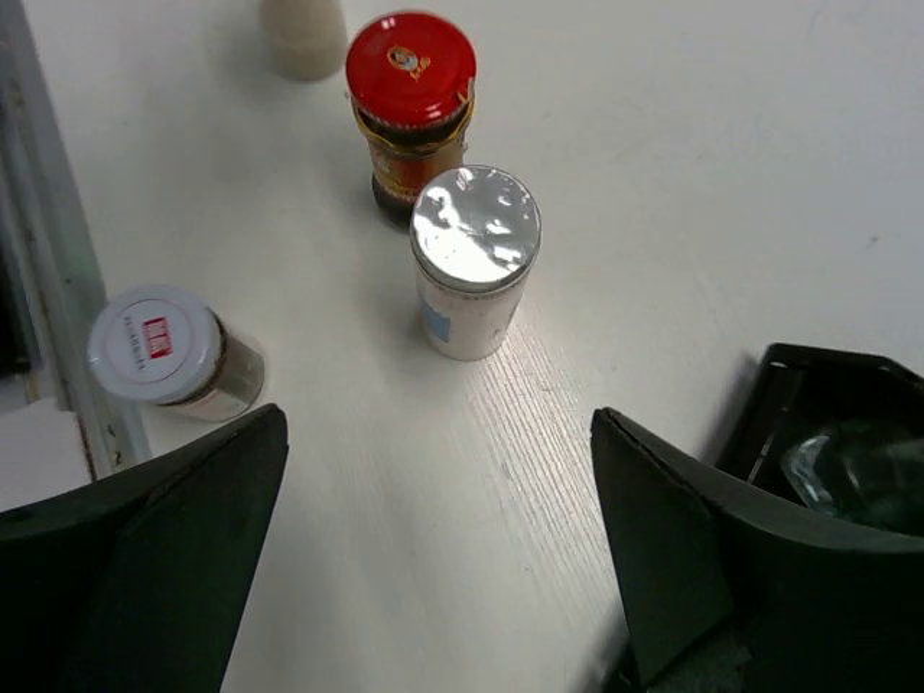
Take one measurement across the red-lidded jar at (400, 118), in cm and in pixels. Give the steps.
True size ~ 6.1 cm
Opposite edges: (359, 127), (473, 104)
Size in pixels = sqrt((473 - 359)**2 + (127 - 104)**2) = 116 px
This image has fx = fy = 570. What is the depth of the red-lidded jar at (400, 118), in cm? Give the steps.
Depth = focal length * true size / size in pixels = 570 * 6.1 / 116 = 30.0 cm
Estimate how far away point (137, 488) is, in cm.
8.7
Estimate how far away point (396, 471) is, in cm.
36.8
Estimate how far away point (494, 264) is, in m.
0.25
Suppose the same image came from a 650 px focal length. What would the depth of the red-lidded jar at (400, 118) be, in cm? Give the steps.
Depth = focal length * true size / size in pixels = 650 * 6.1 / 116 = 34.2 cm
